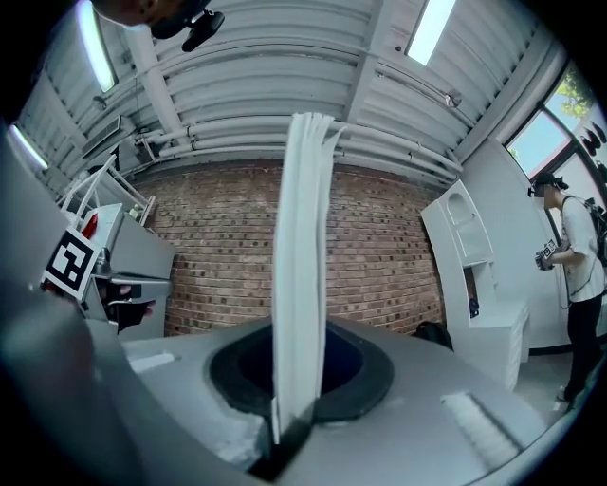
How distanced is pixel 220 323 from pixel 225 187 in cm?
112.1

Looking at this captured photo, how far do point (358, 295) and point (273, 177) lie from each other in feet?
4.10

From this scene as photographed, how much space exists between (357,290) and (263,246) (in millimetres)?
751

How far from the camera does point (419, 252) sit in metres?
1.14

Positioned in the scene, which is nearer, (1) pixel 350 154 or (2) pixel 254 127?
(2) pixel 254 127

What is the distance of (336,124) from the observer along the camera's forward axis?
3.337 feet

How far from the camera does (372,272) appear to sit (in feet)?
3.37

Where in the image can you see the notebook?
[301,266]

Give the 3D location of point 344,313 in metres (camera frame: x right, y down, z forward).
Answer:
(0.287, 0.483, 0.902)

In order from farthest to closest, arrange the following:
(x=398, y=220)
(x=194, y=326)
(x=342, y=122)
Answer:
(x=398, y=220) → (x=342, y=122) → (x=194, y=326)

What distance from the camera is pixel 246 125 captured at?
1007 mm

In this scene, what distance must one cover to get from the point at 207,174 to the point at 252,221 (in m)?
0.81

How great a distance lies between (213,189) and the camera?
1.16 m

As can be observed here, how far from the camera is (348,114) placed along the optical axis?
1055 mm

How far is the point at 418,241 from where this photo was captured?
118.1 cm

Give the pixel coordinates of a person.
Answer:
(579, 266)

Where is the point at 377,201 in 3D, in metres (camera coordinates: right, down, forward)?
(0.730, -0.408, 1.291)

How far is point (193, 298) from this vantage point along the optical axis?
2.708ft
